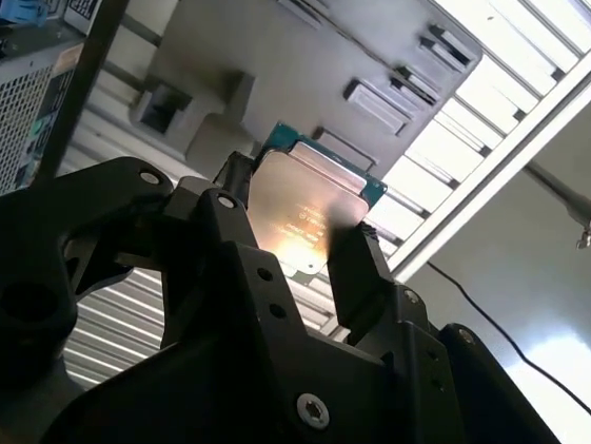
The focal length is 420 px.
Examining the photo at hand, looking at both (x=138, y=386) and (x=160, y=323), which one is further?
(x=160, y=323)

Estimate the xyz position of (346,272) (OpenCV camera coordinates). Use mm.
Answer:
(17, 17, 140)

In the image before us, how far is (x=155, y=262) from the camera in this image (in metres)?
0.104

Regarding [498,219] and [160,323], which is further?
[498,219]

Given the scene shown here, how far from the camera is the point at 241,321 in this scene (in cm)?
7.6

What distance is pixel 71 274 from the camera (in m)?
0.082

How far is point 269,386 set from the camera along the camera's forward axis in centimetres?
6.2

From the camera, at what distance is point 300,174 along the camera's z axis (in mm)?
133

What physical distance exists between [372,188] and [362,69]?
0.222 m

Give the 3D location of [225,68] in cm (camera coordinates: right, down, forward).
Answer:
(-5.5, -12.2, 32.8)

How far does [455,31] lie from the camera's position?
31.8 centimetres

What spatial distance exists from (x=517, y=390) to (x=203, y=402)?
0.077 metres

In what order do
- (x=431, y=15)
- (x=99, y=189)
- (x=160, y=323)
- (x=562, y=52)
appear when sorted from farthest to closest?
(x=160, y=323)
(x=562, y=52)
(x=431, y=15)
(x=99, y=189)

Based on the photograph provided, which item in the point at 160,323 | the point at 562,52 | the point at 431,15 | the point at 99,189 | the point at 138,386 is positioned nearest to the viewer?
the point at 138,386

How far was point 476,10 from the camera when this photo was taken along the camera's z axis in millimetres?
321

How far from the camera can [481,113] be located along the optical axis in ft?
1.190

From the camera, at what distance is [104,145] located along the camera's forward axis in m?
0.363

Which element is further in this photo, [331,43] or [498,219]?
[498,219]

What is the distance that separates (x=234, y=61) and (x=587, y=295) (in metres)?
0.628

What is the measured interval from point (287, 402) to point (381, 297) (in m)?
0.064

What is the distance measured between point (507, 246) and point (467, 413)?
53.5 cm

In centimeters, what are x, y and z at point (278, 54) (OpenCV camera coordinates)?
(-1.3, -13.1, 32.4)

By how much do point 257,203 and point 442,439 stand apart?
87 mm
